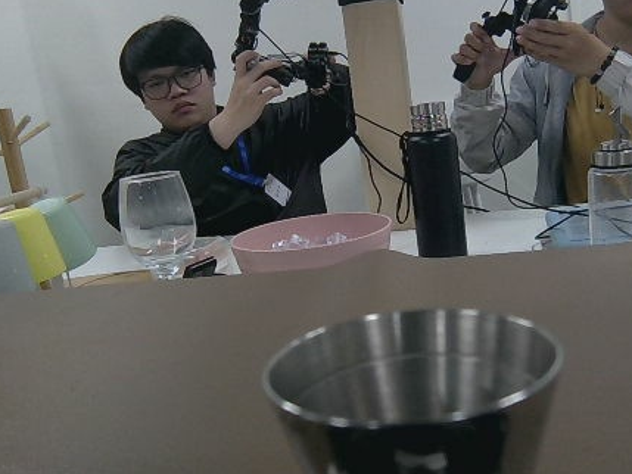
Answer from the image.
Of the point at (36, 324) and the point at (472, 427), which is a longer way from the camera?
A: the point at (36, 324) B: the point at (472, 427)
A
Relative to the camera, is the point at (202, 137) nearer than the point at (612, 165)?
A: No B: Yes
A
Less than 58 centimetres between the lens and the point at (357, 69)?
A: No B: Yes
A
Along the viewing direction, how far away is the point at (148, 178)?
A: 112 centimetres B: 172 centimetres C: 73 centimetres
C
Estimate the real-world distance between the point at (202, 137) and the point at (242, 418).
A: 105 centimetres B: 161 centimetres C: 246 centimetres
A
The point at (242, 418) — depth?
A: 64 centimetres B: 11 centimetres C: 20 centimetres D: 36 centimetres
D
